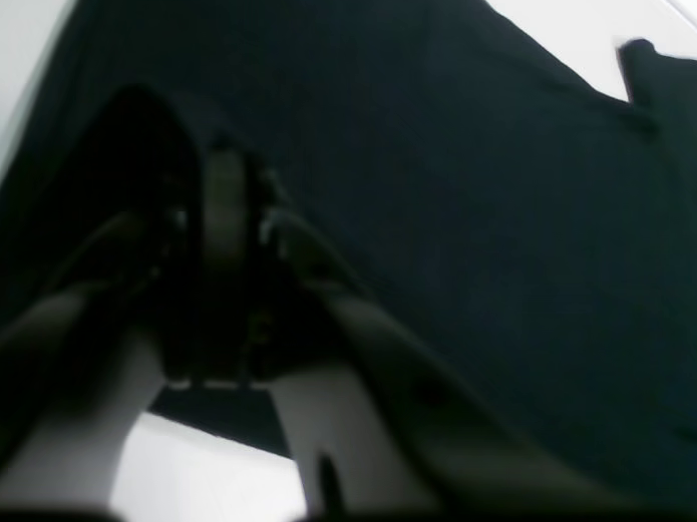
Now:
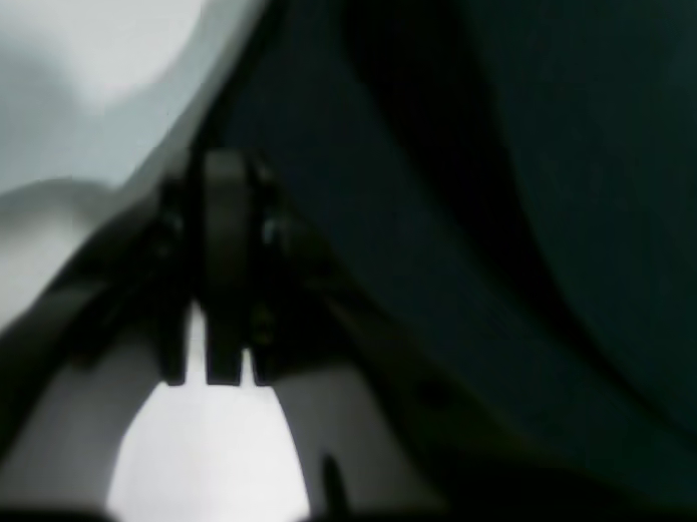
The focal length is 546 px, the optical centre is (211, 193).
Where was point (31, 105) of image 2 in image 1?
out of view
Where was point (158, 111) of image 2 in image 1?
out of view
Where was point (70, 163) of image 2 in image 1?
out of view
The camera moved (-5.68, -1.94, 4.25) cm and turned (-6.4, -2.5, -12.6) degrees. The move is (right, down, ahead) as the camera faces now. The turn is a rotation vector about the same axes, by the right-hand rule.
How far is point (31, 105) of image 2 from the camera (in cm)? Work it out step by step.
In image 1: out of view, so can't triangulate
Depth by eye ≈ 12.8 cm
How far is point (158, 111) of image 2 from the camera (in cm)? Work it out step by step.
In image 1: out of view, so can't triangulate
Depth by eye ≈ 14.3 cm
